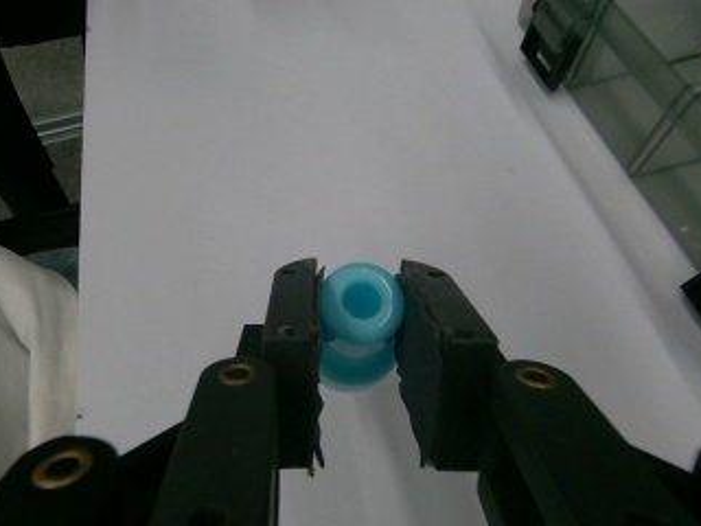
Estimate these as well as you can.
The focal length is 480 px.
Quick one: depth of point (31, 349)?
24.1 centimeters

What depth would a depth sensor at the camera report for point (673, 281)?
16.5 centimeters

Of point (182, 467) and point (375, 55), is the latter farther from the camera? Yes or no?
yes

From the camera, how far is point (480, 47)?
22.1 centimeters

